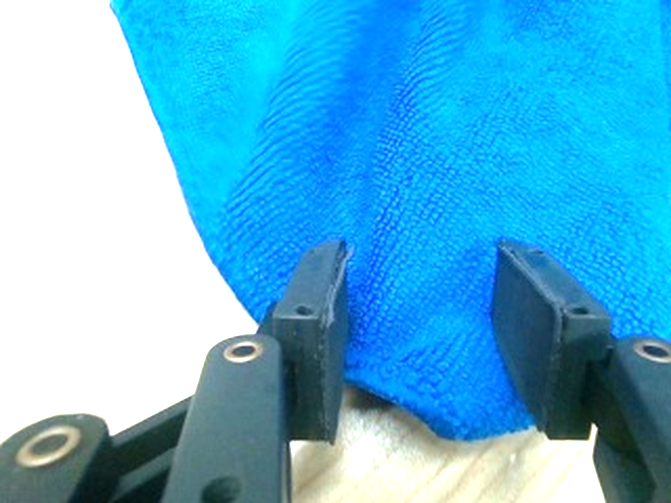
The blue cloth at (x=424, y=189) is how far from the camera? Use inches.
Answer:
That's 4.2 inches.
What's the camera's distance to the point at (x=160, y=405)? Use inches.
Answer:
The point at (x=160, y=405) sits about 4.1 inches away.
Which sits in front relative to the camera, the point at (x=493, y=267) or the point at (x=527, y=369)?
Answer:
That would be the point at (x=527, y=369).
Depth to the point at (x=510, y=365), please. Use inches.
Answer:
I'd estimate 3.3 inches.
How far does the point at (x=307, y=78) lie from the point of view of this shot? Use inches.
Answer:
The camera is 4.7 inches from the point at (x=307, y=78).
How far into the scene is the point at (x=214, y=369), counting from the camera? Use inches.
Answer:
The camera is 2.6 inches from the point at (x=214, y=369).
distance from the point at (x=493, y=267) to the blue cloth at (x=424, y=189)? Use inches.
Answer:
Just about 1.0 inches.
